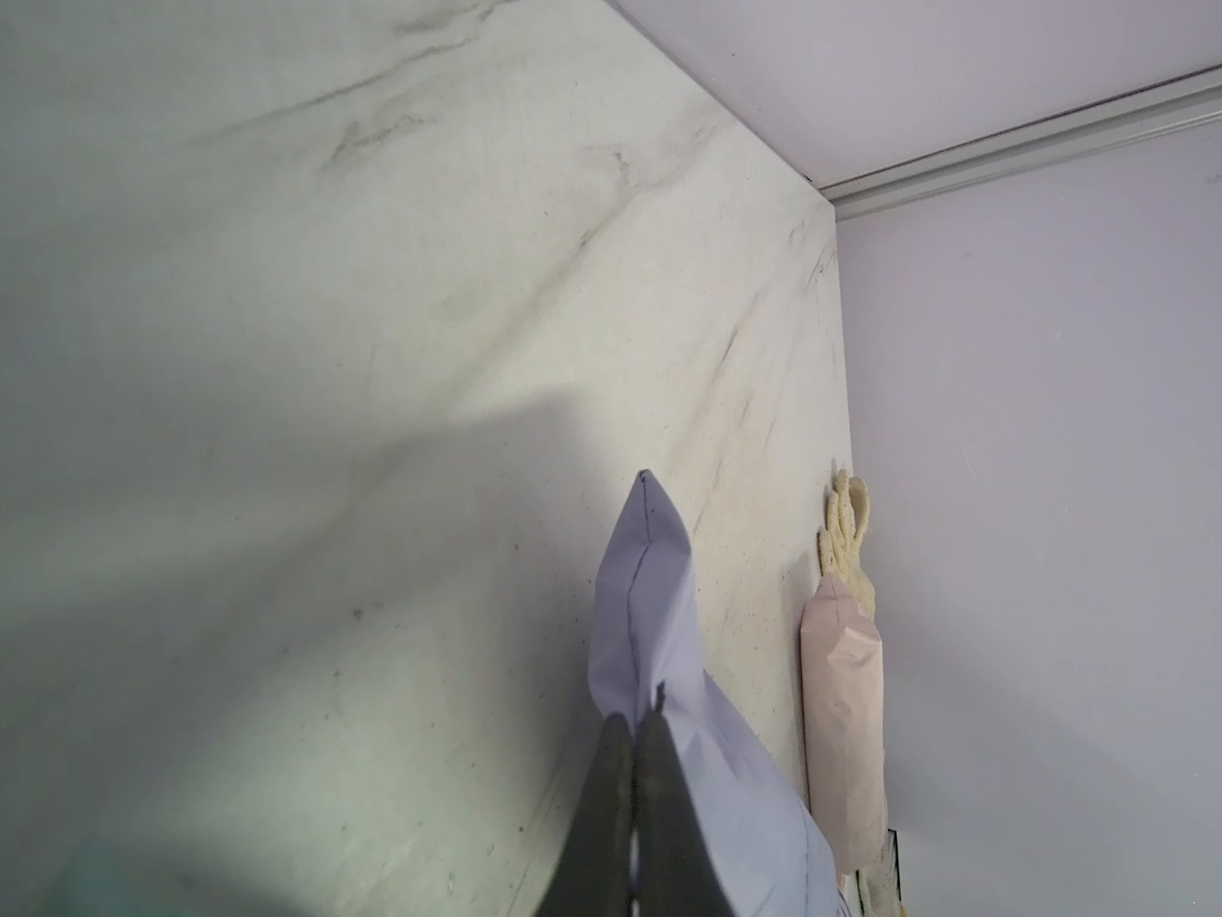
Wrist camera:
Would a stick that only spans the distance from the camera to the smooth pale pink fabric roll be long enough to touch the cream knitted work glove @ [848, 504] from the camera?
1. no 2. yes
1
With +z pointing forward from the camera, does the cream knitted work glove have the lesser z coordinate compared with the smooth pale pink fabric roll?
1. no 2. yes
1
